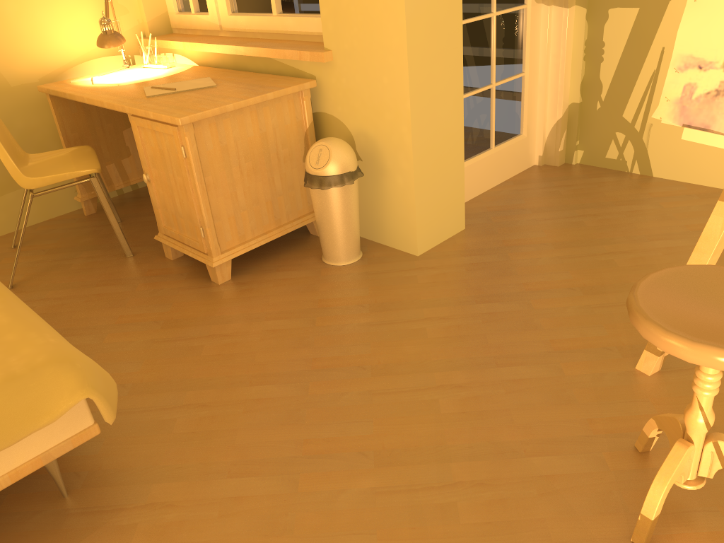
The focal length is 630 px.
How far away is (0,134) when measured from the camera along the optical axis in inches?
113

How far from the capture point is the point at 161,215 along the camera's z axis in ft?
9.15

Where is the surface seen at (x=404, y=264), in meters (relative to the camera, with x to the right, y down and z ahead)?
(0.18, -0.03, 2.67)

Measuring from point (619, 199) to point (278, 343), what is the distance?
1.87 meters

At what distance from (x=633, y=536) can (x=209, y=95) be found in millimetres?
2167

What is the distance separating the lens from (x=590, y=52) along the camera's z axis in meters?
3.26

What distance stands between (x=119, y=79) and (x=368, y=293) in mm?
1751

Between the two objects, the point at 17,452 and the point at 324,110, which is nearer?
the point at 17,452

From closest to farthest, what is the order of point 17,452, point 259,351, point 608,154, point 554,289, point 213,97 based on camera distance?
point 17,452 < point 259,351 < point 554,289 < point 213,97 < point 608,154

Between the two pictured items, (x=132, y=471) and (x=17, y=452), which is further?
(x=132, y=471)

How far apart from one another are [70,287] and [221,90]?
1.09 metres

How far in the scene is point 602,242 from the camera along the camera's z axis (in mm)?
2690

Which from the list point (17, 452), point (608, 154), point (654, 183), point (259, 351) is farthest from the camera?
point (608, 154)

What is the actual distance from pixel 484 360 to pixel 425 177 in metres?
0.90

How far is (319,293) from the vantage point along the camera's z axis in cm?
252

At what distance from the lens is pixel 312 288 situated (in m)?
2.56

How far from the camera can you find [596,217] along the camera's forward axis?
115 inches

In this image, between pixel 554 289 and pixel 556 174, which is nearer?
pixel 554 289

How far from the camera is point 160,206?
277 centimetres

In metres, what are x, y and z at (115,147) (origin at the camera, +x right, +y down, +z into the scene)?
(-1.38, -0.69, 3.51)

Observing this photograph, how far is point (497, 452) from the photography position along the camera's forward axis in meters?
1.68

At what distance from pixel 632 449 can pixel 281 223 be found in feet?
5.71

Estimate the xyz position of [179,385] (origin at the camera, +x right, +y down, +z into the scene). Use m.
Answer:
(-0.60, 0.38, 2.06)
